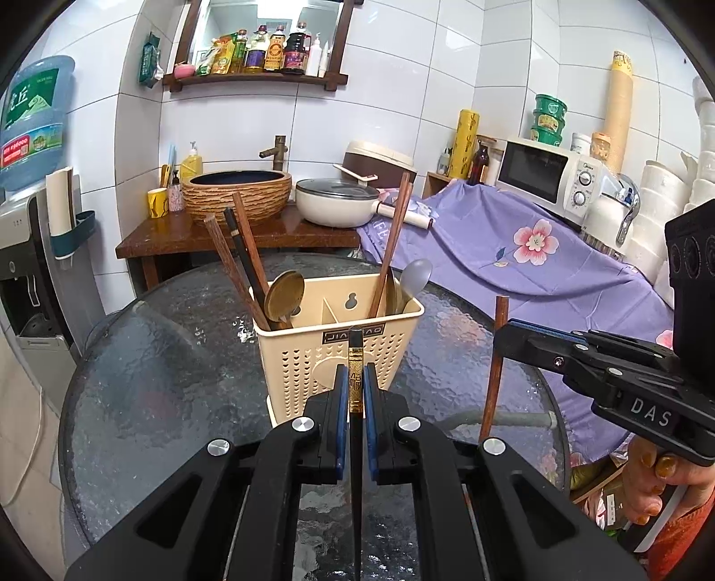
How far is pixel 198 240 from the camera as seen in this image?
68.1 centimetres

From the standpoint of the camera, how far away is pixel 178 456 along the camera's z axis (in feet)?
0.698

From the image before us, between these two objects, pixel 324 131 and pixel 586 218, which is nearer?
pixel 586 218

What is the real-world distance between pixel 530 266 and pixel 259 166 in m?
1.100

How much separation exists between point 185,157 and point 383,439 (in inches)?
49.73

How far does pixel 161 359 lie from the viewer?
31.7cm

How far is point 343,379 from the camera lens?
10.8 cm

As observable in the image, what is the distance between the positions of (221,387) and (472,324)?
46.0 cm

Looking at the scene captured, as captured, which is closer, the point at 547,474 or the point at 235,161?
the point at 547,474

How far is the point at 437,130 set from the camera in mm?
1155

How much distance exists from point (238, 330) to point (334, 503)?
294 mm

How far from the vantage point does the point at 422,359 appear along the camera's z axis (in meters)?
0.412

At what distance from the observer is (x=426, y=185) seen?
1.305m

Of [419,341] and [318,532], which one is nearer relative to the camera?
[318,532]

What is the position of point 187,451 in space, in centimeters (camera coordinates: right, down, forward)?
(-18.4, 16.4, 22.2)

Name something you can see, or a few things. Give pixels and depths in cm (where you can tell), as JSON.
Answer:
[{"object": "grey spoon", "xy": [415, 277], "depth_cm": 24.3}, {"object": "cream perforated utensil holder", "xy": [339, 357]}, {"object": "round glass table", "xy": [156, 380]}, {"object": "woven basin", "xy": [236, 191]}, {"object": "microwave", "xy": [544, 178], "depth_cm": 74.5}, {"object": "purple floral cloth", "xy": [513, 250], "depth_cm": 78.5}]

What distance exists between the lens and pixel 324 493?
0.222 m

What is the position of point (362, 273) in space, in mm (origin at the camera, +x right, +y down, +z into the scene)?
(11, -62, 632)
